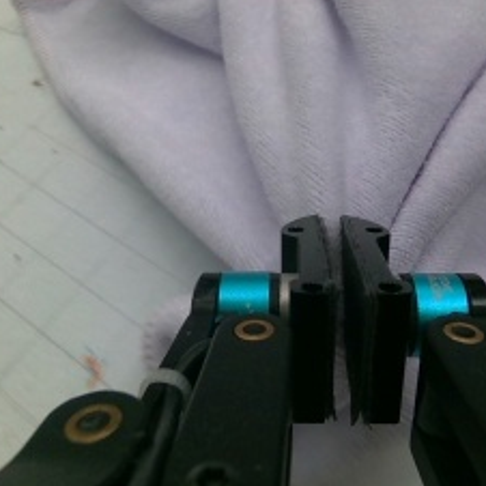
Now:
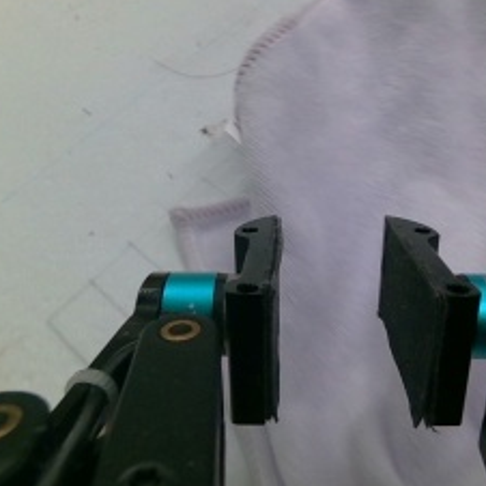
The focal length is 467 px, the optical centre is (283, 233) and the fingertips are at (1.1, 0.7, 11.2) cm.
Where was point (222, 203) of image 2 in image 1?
[48, 145]
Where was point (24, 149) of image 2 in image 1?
out of view
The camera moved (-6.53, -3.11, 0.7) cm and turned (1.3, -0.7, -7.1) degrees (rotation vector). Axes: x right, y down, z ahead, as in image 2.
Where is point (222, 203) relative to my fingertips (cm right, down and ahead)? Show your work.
Match in image 1: (48, 145)
Lens distortion: small
With the camera's turn undone = (48, 145) rotated by (-1.3, 0.7, 7.1) degrees = (68, 129)
Parallax in x = 68 - 222 = -154 px
Pixels from centre = 68 - 283 = -215 px
Depth = (focal length * move right - pixels from centre * move ahead) / parallax = (467 * (-6.53) - (-215) * 0.7) / (-154) = (-3049.51 - (-150.5)) / (-154) = -2899.01 / (-154) = 18.8 cm
Right of the camera = (x - centre x) * depth / focal length = (222 - 283) * 18.8 / 467 = -2.5 cm
Down from the camera = (y - centre y) * depth / focal length = (203 - 233) * 18.8 / 467 = -1.2 cm
From the fingertips = (right, down, depth) - fingertips = (-2.5, -1.2, 18.8) - (1.1, 0.7, 11.2) = (-3.6, -1.9, 7.6) cm
Is that point where the fingertips would close? no
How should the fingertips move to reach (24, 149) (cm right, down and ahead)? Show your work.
Match in image 1: out of view, so can't triangulate
Depth by eye: about 20.0 cm
Right of the camera = (x - centre x) * depth / focal length = (24 - 283) * 20.0 / 467 = -11.1 cm
Down from the camera = (y - centre y) * depth / focal length = (149 - 233) * 20.0 / 467 = -3.6 cm
From the fingertips = (right, down, depth) - fingertips = (-11.1, -3.6, 20.0) - (1.1, 0.7, 11.2) = (-12.2, -4.3, 8.8) cm
Is that point where the fingertips would close? no
